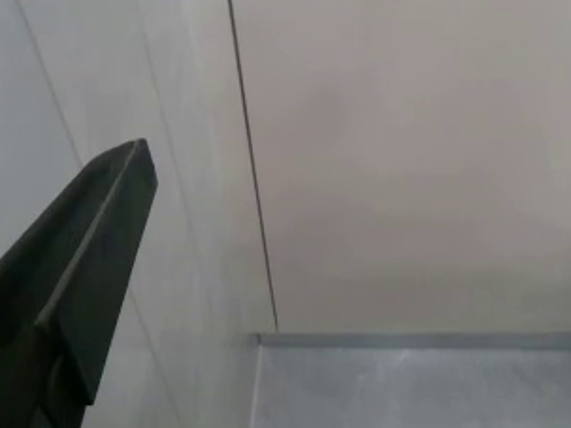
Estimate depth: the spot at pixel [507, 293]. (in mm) 681
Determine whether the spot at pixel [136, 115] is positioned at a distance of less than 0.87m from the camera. Yes
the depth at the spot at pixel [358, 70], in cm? 49.6
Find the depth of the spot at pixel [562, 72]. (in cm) 48.2
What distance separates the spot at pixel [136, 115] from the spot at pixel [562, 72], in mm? 337
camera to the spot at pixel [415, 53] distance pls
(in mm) 481
